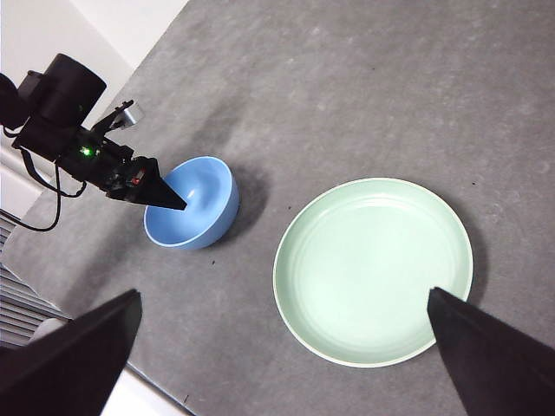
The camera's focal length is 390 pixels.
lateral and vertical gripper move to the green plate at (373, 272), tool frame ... 91 mm right and 138 mm down
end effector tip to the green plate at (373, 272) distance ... 298 mm
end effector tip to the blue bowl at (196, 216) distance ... 447 mm
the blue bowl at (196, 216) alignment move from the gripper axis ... 124 mm left and 140 mm down
